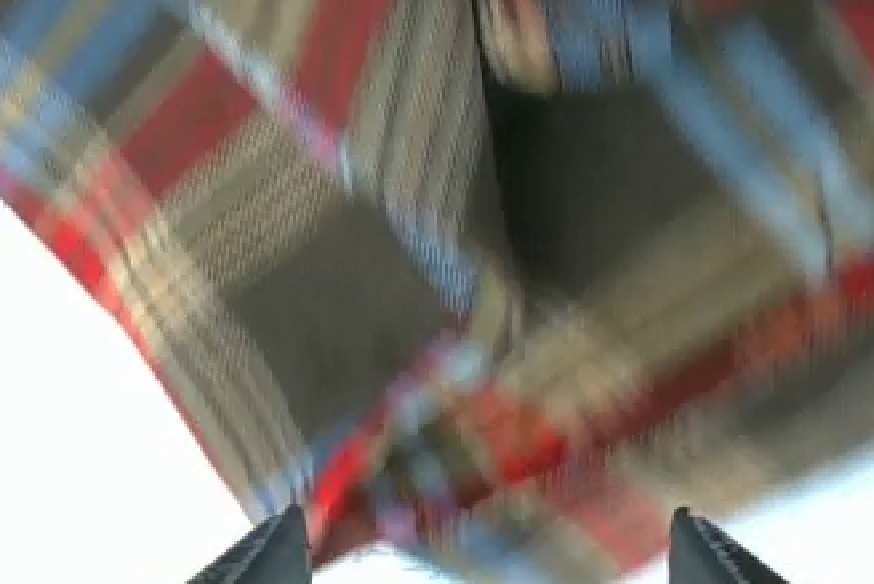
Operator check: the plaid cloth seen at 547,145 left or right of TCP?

Right

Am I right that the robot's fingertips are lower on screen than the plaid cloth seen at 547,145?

Yes

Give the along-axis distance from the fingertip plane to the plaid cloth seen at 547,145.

9.1 cm

